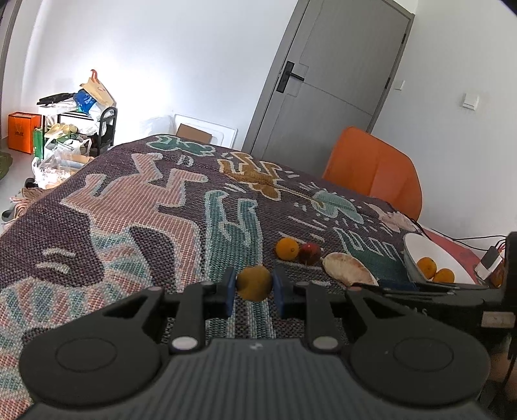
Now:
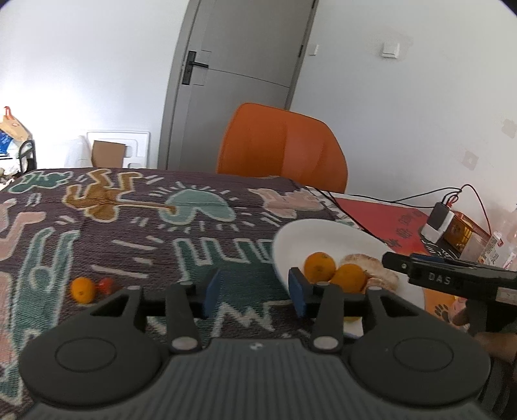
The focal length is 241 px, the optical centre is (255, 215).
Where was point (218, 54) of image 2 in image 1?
[313, 70]
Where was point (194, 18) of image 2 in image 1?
[295, 31]
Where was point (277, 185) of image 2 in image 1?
[379, 204]
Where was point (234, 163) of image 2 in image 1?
[337, 177]
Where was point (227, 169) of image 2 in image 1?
[331, 181]
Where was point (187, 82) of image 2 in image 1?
[282, 91]
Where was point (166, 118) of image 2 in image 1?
[255, 119]
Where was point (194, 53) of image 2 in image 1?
[292, 64]
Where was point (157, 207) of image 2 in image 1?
[309, 199]
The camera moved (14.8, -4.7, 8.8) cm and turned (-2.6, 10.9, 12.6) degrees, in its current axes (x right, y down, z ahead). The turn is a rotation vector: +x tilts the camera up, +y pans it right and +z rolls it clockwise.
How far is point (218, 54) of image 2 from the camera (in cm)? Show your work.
In image 1: (313, 70)
Lens distortion: too large to triangulate
Depth by eye ≈ 131.0 cm
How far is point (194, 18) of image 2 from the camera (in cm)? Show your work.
In image 1: (295, 31)
Lens distortion: too large to triangulate
Depth by eye ≈ 111.0 cm
